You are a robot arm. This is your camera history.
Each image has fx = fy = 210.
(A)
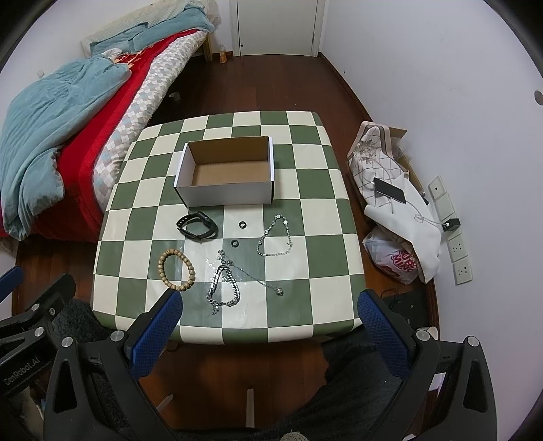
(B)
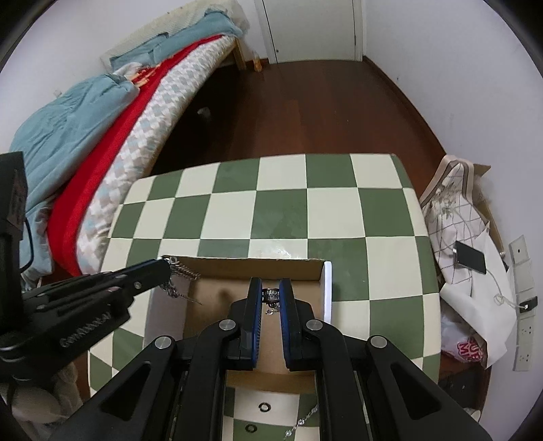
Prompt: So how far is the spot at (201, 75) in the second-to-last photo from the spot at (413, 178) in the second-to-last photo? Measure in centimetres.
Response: 194.0

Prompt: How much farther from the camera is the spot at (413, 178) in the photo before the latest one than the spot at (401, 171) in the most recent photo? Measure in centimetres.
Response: 49.7

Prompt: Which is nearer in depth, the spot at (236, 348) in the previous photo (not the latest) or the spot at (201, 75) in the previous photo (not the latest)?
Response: spot at (236, 348) in the previous photo (not the latest)

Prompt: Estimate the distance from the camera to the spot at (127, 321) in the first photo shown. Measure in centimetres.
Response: 31.0

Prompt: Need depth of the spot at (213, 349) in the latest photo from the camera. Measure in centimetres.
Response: 6.3

